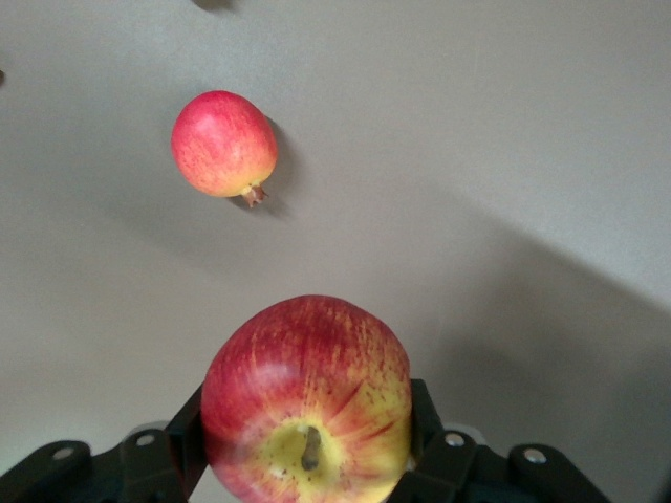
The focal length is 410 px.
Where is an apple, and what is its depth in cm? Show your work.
Position in the image: (306, 395)
Endpoints: (201, 398), (410, 398)
Apparent span = 410 − 201 = 209 px
Real span ≈ 6.7 cm
Distance from the camera = focal length × real span / apparent span = 410 × 6.7 / 209 = 13.1 cm
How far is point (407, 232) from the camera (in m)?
0.352
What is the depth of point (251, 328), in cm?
13.9
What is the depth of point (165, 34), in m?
0.335
